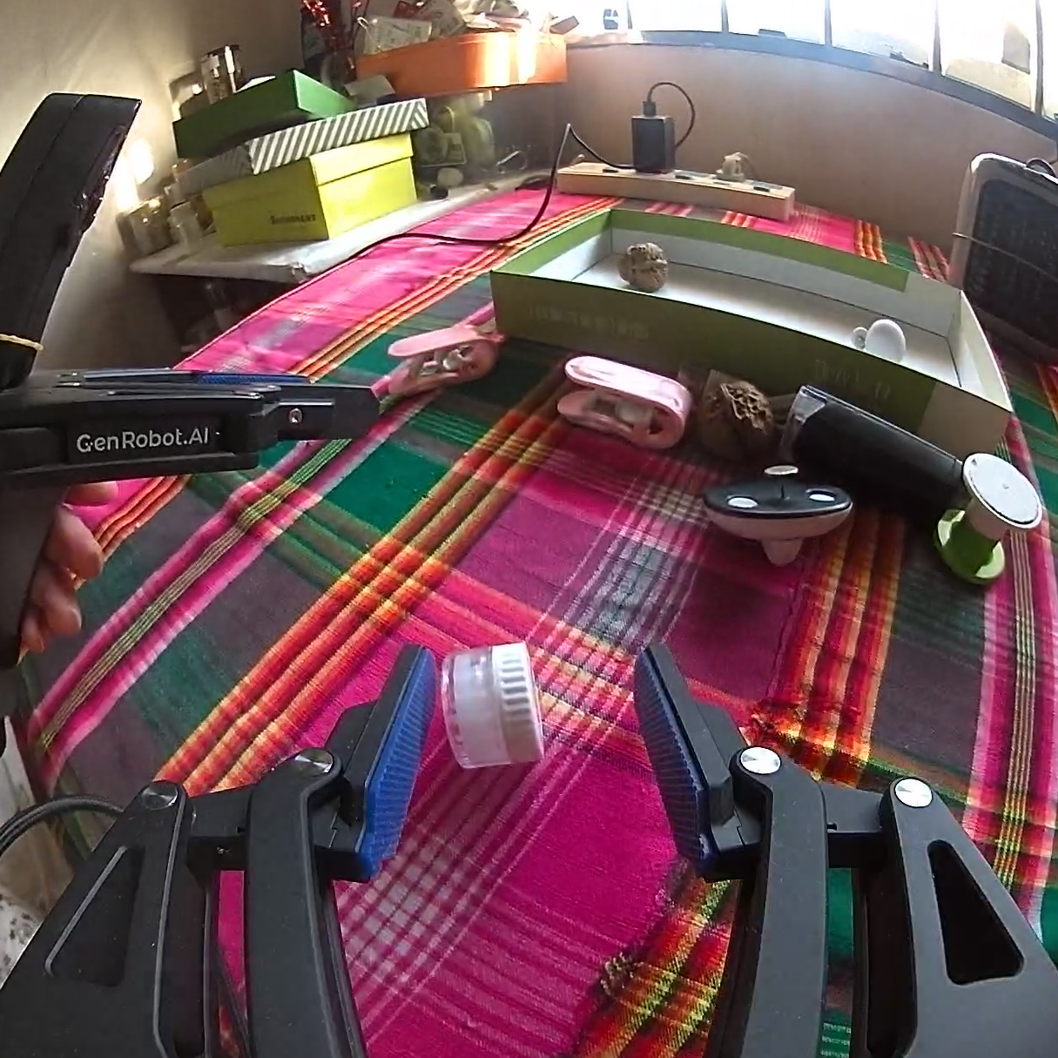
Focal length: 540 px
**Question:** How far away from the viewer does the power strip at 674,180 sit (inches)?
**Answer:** It's about 17.6 in away.

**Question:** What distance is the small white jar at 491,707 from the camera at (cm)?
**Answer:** Looks like 10.6 cm.

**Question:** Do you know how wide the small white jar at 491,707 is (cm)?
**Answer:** roughly 2.0 cm

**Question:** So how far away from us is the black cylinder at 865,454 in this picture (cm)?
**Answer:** Roughly 15.3 cm from the viewpoint.

